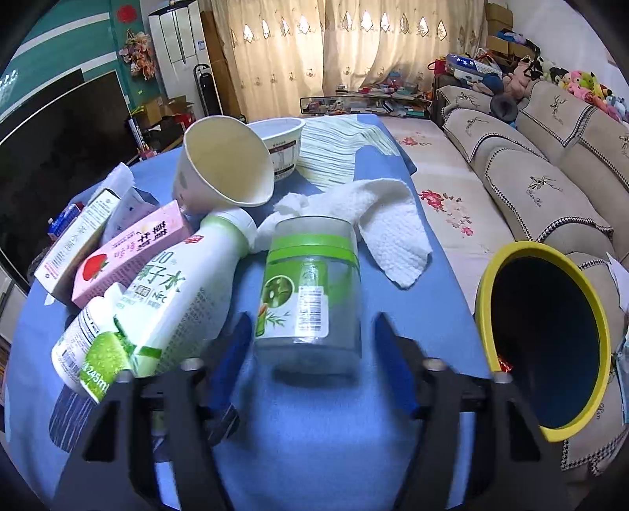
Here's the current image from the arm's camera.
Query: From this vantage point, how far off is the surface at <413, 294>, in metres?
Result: 0.143
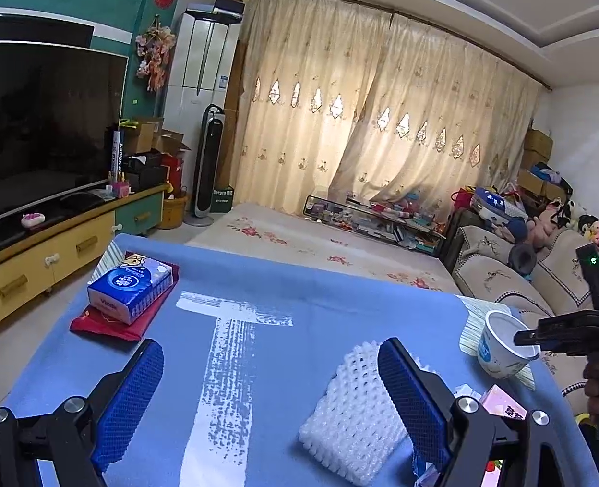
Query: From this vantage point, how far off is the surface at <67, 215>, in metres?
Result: 1.083
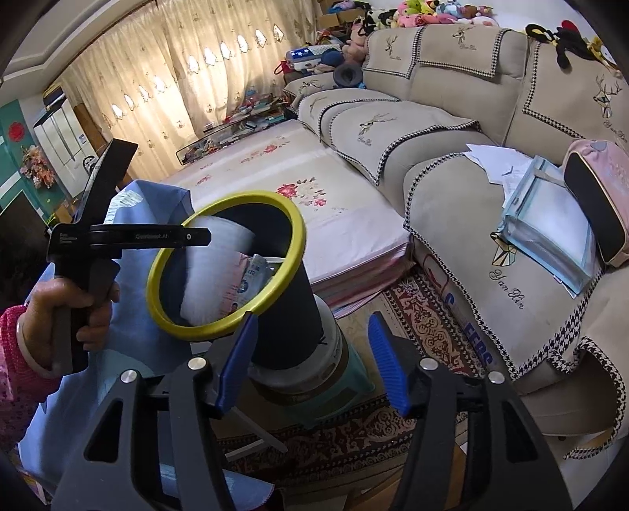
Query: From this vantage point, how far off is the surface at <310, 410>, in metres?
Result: 0.542
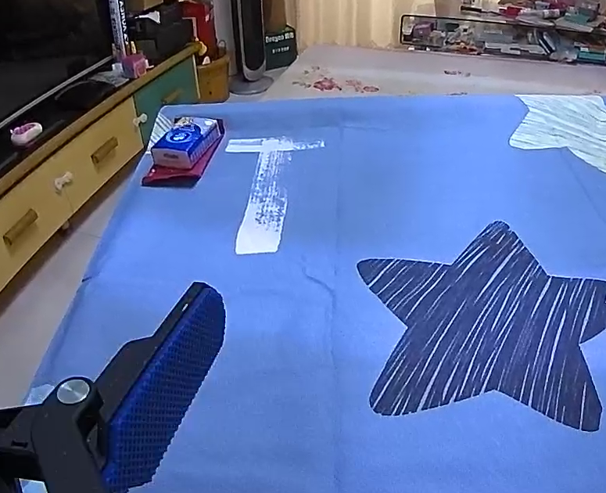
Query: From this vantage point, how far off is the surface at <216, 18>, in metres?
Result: 2.420
